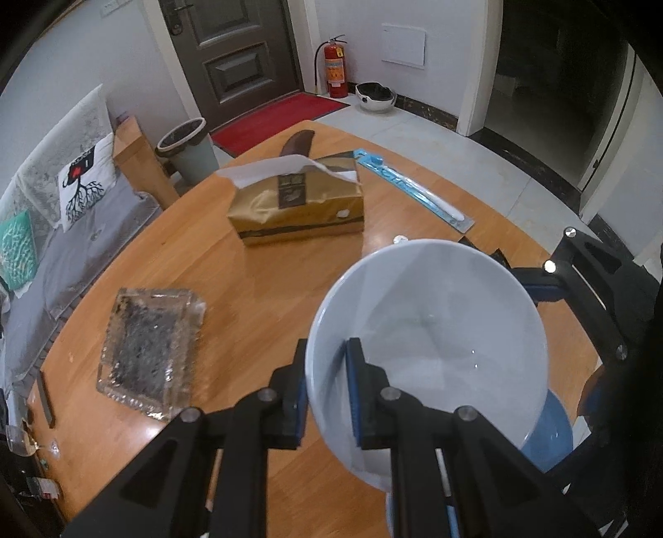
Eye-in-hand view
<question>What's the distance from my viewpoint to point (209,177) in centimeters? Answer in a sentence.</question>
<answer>Point (209,177) sits about 41.7 cm away.</answer>
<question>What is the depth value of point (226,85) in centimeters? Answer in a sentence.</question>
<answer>The camera is 127.4 cm from point (226,85).</answer>
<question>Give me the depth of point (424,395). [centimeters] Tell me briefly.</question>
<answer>Roughly 13.1 cm from the viewpoint.</answer>
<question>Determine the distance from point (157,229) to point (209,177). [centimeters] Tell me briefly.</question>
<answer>Approximately 14.0 cm.</answer>
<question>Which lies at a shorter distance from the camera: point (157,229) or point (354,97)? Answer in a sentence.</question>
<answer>Point (157,229) sits closer.</answer>
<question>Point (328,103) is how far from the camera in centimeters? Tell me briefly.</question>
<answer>Looks like 148.7 cm.</answer>
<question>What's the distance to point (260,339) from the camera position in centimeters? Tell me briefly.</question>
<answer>Somewhere near 26.0 cm.</answer>
